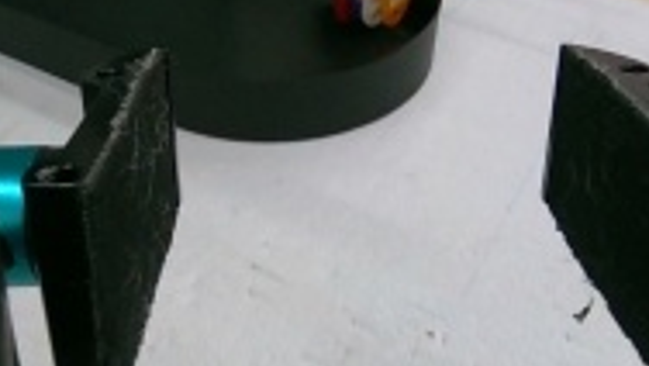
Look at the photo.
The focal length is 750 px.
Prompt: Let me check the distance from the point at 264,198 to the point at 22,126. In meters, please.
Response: Close to 0.108 m.

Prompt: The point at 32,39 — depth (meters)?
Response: 0.322 m from the camera.

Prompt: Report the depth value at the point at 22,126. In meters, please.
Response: The point at 22,126 sits about 0.301 m away.

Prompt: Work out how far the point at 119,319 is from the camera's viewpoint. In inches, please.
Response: 3.4 in or so.

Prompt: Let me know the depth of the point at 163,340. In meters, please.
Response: Maybe 0.226 m.

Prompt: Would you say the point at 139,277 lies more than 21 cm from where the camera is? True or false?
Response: False.

